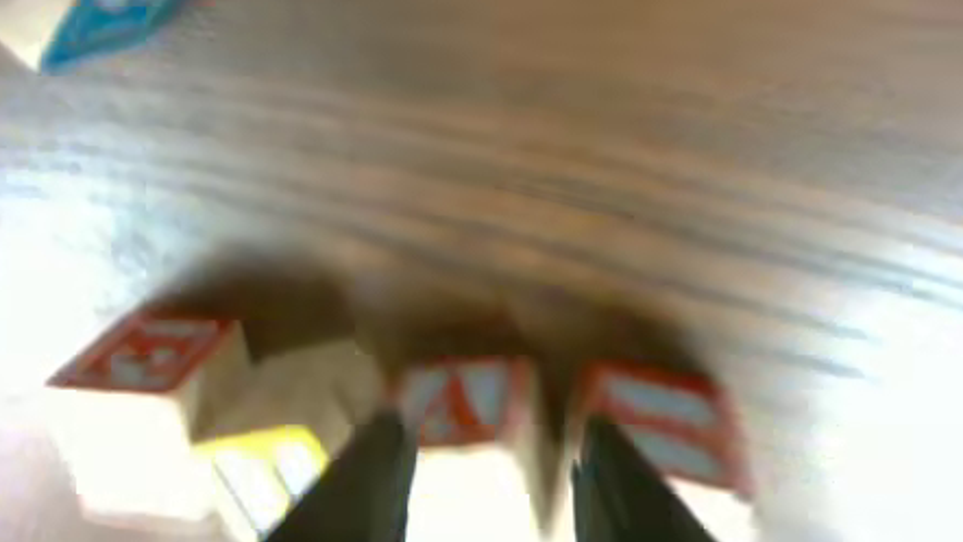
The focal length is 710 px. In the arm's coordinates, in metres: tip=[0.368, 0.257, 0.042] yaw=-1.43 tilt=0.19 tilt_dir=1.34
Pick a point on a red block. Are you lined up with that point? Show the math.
Red block: at (469, 429)
Spot straight below the gripper: (532, 278)
Error right in the image ~ -0.008 m
Error up in the image ~ -0.020 m
Image right, in the arm's axes = (cos(yaw), sin(yaw)) = (cos(-1.43), sin(-1.43)) = (0.140, -0.990)
Image up, in the arm's axes = (-sin(yaw), cos(yaw)) = (0.990, 0.140)
Move = error right * image right + error up * image up = -0.008 * (0.140, -0.990) + (-0.020) * (0.990, 0.140) = (-0.021, 0.005) m
Goal = tip + move = (0.368, 0.257) + (-0.021, 0.005) = (0.347, 0.262) m
Distance to move = sqrt((-0.021)**2 + 0.005**2) = 0.022 m
Lined up (within 0.02 m)? 0.022 >= 0.02, so no
